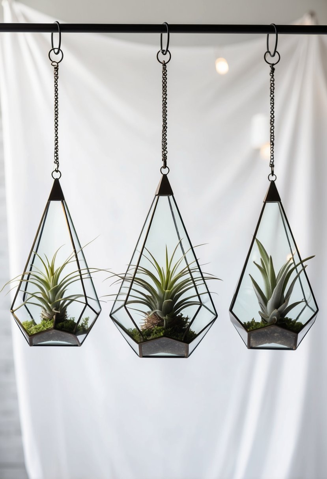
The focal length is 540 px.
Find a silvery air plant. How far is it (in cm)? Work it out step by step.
Position in the image: (163, 295)
Endpoints: (155, 337), (180, 239)
Size in pixels = sqrt((180 - 155)^2 + (337 - 239)^2) = 101 px
True size: about 13.5 cm
Distance = focal length * true size / size in pixels = 540 * 13.5 / 101 = 72.2 cm
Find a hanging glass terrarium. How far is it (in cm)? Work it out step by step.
Position in the image: (163, 278)
Endpoints: (163, 355), (165, 51)
Size in pixels = sqrt((165 - 163)^2 + (355 - 51)^2) = 304 px
True size: about 40.7 cm
Distance = focal length * true size / size in pixels = 540 * 40.7 / 304 = 72.3 cm
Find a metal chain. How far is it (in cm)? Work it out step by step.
Position in the image: (56, 117)
Endpoints: (55, 62), (56, 172)
Size in pixels = sqrt((56 - 55)^2 + (172 - 62)^2) = 110 px
True size: about 15.7 cm
Distance = focal length * true size / size in pixels = 540 * 15.7 / 110 = 77.1 cm
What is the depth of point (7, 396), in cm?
105.7
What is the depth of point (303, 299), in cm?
73.1
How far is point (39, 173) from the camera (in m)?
1.020
